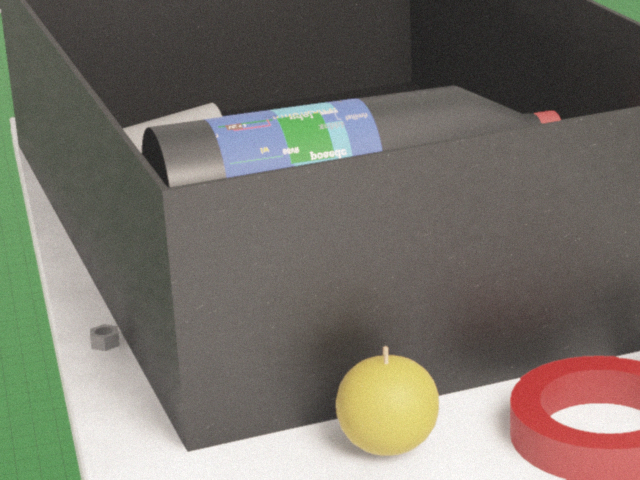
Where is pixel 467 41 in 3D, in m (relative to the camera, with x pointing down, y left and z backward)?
(-0.180, -0.134, -1.439)

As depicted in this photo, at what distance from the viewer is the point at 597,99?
4.011ft

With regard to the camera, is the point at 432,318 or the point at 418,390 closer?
the point at 418,390

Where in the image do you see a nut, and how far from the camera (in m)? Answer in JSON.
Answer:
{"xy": [104, 337], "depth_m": 1.080}

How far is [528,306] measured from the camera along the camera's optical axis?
1002mm

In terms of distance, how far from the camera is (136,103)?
1498 millimetres

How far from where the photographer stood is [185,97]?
151.3 centimetres

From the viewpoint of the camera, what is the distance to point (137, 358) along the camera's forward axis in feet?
3.493

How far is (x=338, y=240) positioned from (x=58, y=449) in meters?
1.930

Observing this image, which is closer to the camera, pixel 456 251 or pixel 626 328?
pixel 456 251

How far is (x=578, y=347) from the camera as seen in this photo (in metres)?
1.027

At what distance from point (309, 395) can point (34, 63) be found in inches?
17.74

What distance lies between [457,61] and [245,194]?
60.4 centimetres

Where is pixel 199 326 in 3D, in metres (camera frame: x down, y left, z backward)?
(0.051, 0.071, -0.928)

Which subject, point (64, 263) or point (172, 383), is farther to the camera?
point (64, 263)

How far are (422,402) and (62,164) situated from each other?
0.437 m

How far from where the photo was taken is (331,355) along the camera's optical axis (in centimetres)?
96.6

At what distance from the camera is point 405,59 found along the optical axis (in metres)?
1.577
